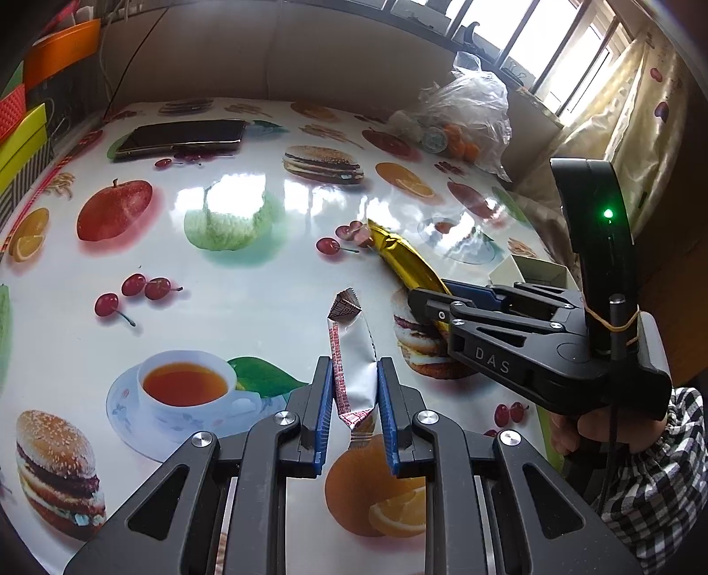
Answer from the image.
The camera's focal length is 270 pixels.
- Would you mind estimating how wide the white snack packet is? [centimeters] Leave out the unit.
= 1.9
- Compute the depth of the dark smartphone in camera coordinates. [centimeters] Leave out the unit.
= 23.7
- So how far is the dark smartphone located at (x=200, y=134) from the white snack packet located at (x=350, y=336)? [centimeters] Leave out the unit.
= 29.3
